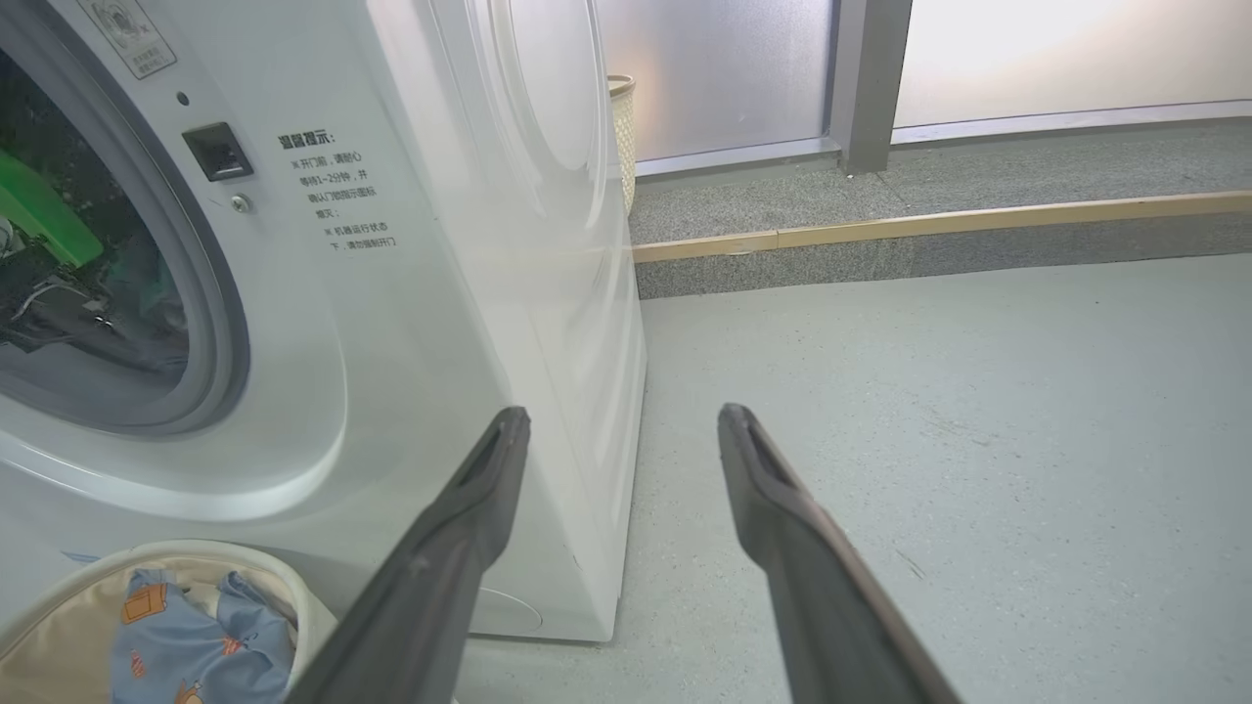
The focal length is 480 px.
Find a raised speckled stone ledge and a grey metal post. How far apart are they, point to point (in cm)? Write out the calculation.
Raised speckled stone ledge: pixel (879, 265), depth ≈ 86.9 cm
Grey metal post: pixel (867, 78), depth ≈ 88.4 cm
Offset in the image plane ≈ 35.6 cm
Depth offset = 88.4 − 86.9 = 1.5 cm
Straight-line distance = √(offset in the image plane² + depth offset²) = √(35.6² + 1.5²) = 35.6 cm
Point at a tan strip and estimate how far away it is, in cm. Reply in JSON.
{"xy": [978, 221], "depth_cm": 80.3}
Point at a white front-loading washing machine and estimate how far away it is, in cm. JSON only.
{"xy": [470, 294], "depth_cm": 21.2}
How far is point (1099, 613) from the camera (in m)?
0.408
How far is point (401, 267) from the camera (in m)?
0.202
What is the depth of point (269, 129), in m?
0.171
